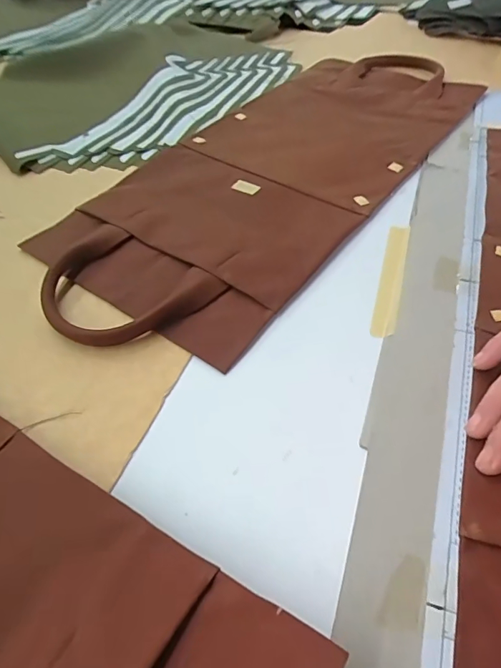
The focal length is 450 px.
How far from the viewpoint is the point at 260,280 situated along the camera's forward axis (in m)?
0.358

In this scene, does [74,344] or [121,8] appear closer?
[74,344]

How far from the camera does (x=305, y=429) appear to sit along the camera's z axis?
0.918 feet

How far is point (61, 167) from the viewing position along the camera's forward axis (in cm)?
49.3

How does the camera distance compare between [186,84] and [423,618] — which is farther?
[186,84]

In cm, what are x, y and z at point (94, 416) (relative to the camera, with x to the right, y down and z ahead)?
(-10.0, 5.3, 28.9)

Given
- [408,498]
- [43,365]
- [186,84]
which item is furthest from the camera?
[186,84]

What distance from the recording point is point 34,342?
0.339 meters

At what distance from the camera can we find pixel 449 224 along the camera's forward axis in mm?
403

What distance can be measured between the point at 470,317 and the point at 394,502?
0.505 ft

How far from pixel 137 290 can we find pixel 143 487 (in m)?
0.162

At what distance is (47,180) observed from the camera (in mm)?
476

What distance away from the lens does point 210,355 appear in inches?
12.50

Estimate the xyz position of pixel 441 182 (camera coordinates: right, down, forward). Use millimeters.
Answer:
(193, -153, 456)

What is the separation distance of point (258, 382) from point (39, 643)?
176mm

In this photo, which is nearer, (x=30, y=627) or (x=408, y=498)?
(x=30, y=627)

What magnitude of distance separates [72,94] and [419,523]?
2.401 ft

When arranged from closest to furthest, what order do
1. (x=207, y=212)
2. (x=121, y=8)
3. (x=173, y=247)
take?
(x=173, y=247)
(x=207, y=212)
(x=121, y=8)

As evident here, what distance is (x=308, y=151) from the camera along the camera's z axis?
1.655ft

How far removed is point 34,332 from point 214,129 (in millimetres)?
317

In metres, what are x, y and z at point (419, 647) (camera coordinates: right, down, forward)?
(0.077, 0.142, 0.205)

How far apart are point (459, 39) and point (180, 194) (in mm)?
586

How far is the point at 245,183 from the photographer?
44.3cm
